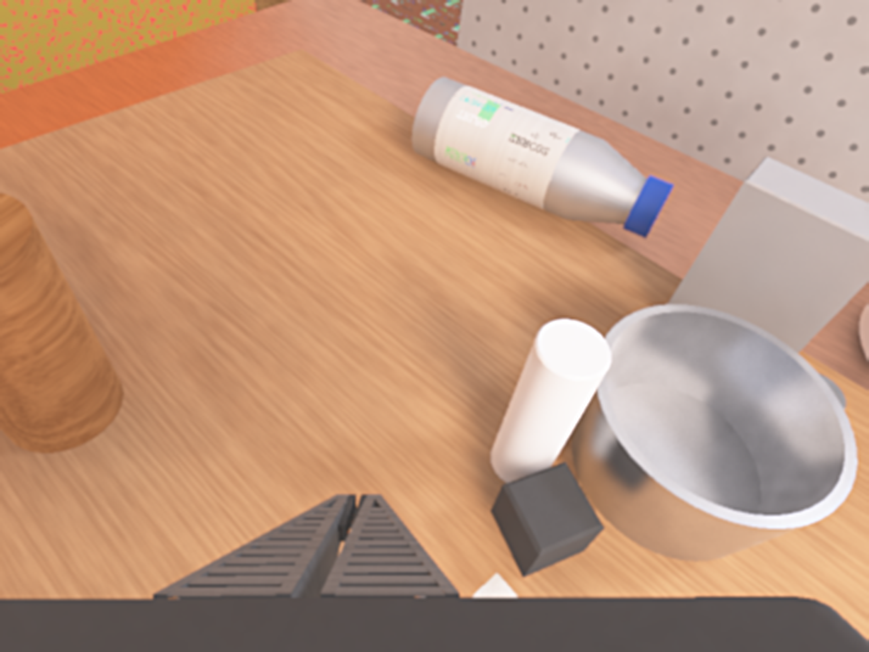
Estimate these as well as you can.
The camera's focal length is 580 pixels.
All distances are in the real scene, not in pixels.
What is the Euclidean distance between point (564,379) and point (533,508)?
2 in
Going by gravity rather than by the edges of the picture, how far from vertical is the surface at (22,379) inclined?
0 degrees
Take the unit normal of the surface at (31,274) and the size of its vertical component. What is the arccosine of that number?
90 degrees
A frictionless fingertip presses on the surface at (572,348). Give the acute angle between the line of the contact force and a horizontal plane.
90 degrees
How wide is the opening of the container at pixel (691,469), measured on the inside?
3 in
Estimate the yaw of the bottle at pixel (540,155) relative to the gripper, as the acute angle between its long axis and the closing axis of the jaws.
30 degrees
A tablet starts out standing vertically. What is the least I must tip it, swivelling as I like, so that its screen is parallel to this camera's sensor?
50 degrees
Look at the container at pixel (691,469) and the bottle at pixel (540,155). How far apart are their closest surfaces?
3 in
